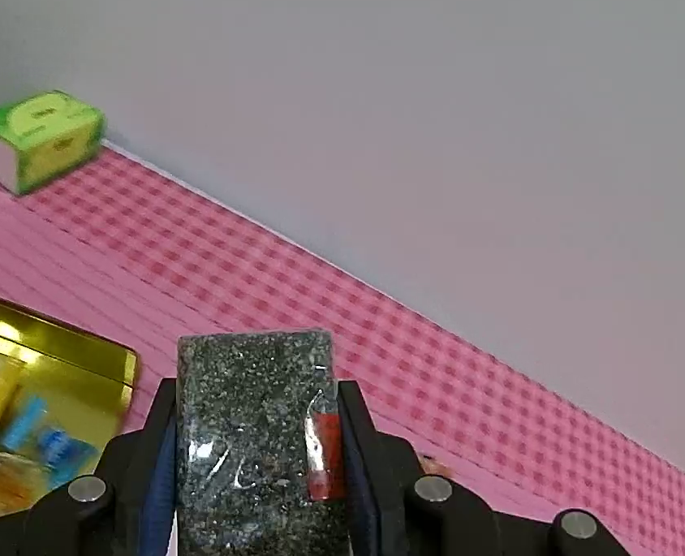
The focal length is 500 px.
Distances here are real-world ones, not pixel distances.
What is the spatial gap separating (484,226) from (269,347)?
0.425m

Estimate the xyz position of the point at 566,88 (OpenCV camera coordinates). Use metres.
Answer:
(0.211, -0.168, 0.402)

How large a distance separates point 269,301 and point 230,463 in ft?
1.289

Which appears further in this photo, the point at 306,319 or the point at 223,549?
the point at 306,319

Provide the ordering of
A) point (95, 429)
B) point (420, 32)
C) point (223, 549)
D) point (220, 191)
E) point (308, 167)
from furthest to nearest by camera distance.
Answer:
point (220, 191) → point (308, 167) → point (420, 32) → point (95, 429) → point (223, 549)

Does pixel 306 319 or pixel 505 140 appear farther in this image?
pixel 306 319

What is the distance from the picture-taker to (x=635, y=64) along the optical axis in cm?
36.9

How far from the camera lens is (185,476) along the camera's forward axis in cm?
9.2

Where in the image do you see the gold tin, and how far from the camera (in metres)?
(91, 356), 0.326 metres

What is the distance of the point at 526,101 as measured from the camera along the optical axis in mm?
420

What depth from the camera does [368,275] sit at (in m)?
0.566

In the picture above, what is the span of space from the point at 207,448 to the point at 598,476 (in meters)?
0.550

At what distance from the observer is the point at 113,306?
39.9 cm

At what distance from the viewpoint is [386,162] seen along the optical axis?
49.2 cm

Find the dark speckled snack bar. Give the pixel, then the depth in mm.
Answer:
(265, 462), 96 mm

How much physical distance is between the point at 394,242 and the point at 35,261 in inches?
14.28

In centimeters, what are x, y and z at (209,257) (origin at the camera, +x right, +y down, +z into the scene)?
(-13.4, -2.1, 49.6)

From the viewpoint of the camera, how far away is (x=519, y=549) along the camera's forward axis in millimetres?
73

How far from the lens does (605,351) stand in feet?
1.709
